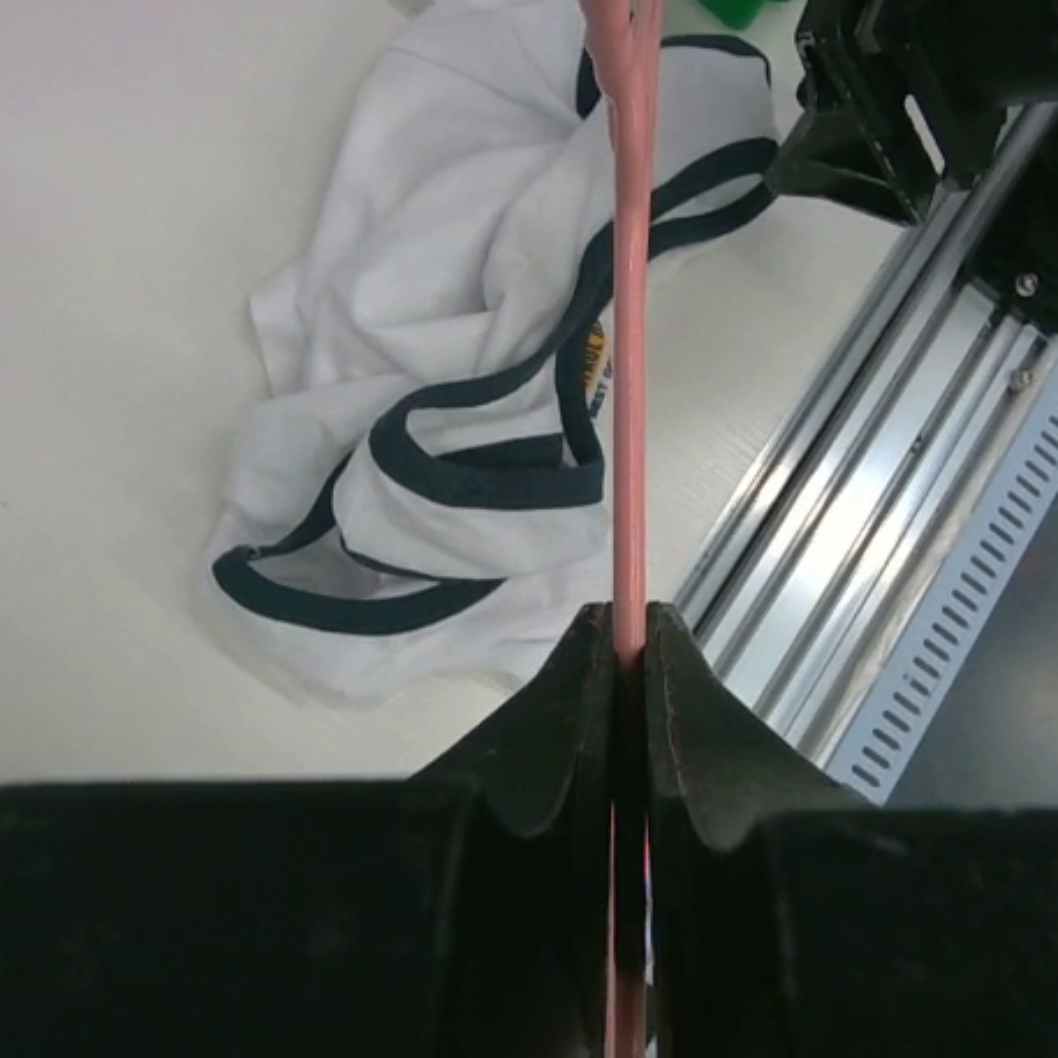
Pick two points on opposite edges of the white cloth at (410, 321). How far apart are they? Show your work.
Actual span ~ 30.2 cm
Opposite edges: (406, 682), (414, 22)
Span in pixels = sqrt((414 - 406)**2 + (682 - 22)**2) = 660 px
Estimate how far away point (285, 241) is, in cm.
43.1
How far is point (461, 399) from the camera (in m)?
0.350
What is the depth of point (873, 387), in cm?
49.8
